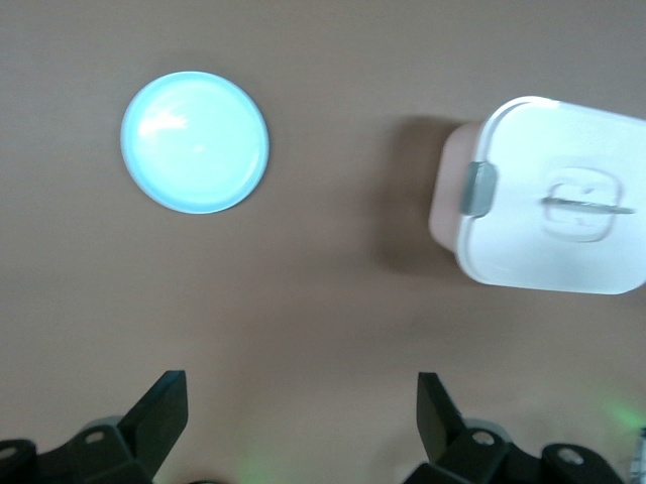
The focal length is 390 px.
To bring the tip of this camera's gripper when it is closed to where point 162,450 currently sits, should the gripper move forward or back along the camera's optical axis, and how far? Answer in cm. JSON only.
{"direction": "back", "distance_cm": 3.4}

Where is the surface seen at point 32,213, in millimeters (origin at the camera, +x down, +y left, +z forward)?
(-44, 388, 513)

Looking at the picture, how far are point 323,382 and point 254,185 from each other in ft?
1.15

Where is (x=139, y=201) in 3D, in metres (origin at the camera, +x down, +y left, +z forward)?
(-0.063, 0.257, 0.538)

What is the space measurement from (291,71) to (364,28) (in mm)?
121

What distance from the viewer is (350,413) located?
0.69 m

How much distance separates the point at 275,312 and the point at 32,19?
486 mm

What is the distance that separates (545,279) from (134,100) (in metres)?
0.59

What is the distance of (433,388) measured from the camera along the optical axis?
0.13 m

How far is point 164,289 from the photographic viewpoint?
1.879 feet

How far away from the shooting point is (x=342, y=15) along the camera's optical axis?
53.7 cm

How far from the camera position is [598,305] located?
2.468 ft

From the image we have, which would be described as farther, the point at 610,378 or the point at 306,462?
the point at 610,378

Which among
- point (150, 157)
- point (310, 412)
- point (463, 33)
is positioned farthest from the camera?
point (310, 412)

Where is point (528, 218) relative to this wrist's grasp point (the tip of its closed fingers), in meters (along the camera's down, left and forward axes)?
(-0.098, -0.268, 0.332)

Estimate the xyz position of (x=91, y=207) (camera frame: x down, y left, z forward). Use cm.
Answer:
(-5.3, 31.8, 52.7)

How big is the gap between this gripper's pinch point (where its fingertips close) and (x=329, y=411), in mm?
564

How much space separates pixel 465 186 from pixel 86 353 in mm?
579

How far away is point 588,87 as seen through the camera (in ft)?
2.10

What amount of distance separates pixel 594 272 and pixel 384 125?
364 millimetres

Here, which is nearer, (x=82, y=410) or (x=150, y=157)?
(x=150, y=157)

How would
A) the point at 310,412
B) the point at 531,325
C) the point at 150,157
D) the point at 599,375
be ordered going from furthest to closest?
the point at 599,375, the point at 531,325, the point at 310,412, the point at 150,157

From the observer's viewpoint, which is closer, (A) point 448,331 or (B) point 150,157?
(B) point 150,157

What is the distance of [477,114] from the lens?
2.005ft

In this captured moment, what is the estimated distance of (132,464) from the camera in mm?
90

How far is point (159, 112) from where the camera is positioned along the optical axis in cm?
51.0

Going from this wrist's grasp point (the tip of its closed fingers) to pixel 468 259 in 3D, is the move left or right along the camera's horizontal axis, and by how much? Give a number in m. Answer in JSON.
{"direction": "right", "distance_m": 0.190}
